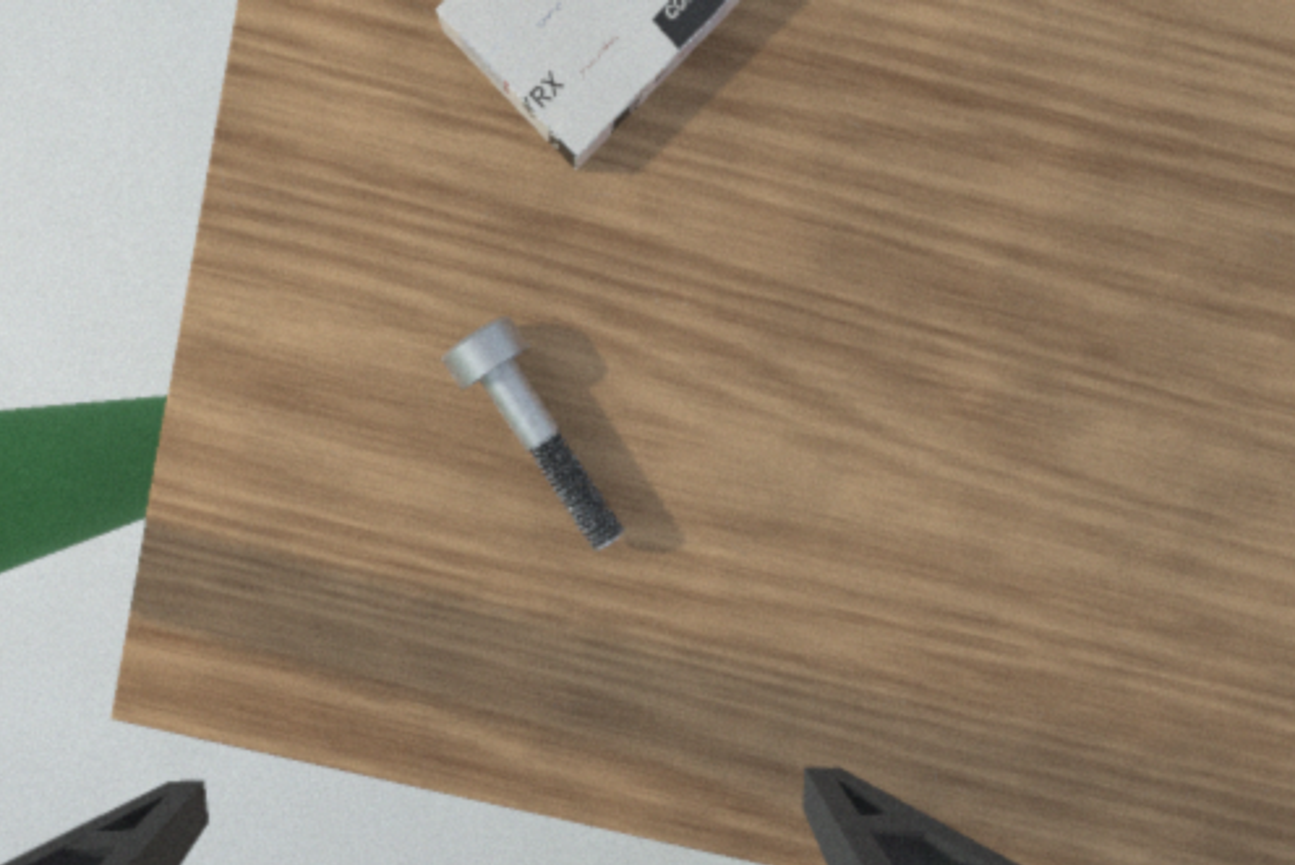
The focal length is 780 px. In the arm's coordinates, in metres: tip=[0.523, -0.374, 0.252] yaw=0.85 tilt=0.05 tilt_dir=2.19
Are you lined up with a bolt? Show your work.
Bolt: pixel (531, 424)
Where the gripper would land: (547, 475)
Offset right in the image: about -0.007 m
Offset up in the image: about 0.027 m
Image right, in the arm's axes = (cos(yaw), sin(yaw)) = (cos(0.85), sin(0.85)) = (0.660, 0.751)
Image up, in the arm's axes = (-sin(yaw), cos(yaw)) = (-0.751, 0.660)
Move = offset right * image right + offset up * image up = -0.007 * (0.660, 0.751) + 0.027 * (-0.751, 0.660) = (-0.025, 0.013) m
New position = tip + move = (0.523, -0.374) + (-0.025, 0.013) = (0.498, -0.361) m
Distance to move = sqrt((-0.025)^2 + 0.013^2) = 0.028 m
Lined up (within 0.02 m)? 0.028 >= 0.02, so no
